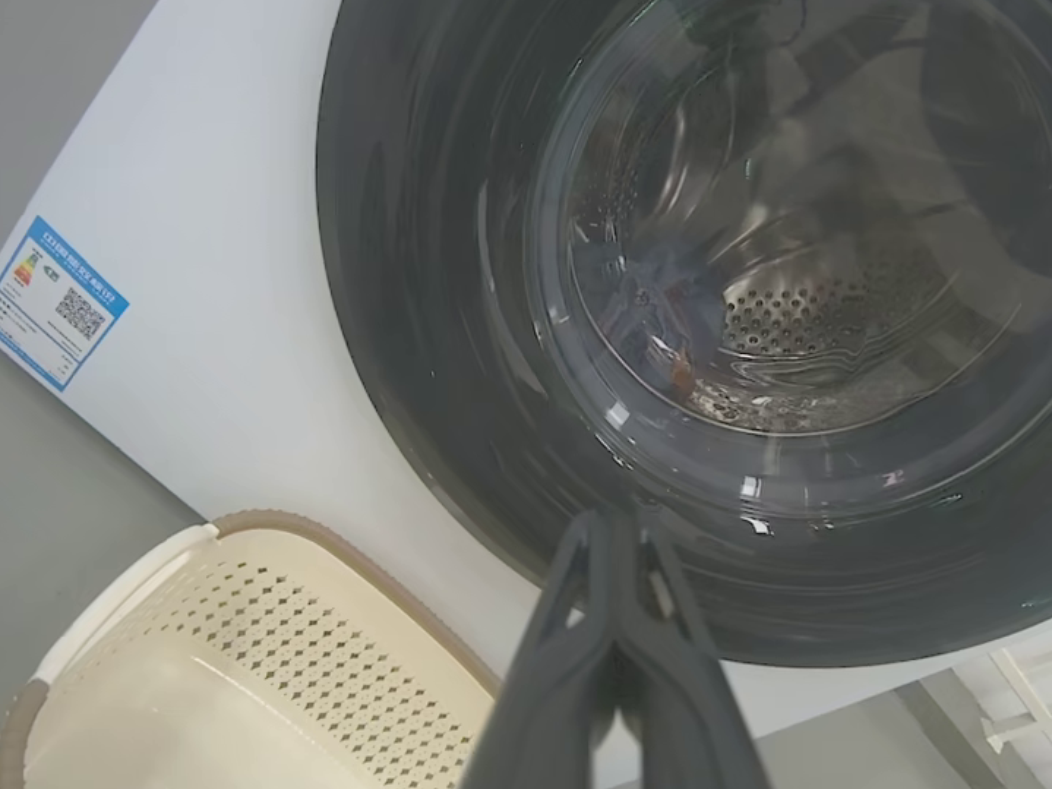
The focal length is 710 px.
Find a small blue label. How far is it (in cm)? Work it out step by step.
Location: (53, 309)
Edges: (4, 268), (98, 343)
Size in pixels = sqrt((98 - 4)**2 + (343 - 268)**2) = 120 px
True size ~ 7.0 cm
Depth = focal length * true size / size in pixels = 710 * 7.0 / 120 = 41.4 cm
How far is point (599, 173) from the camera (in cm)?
36.6
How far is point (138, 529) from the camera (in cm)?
47.5
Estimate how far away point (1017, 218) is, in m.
0.35
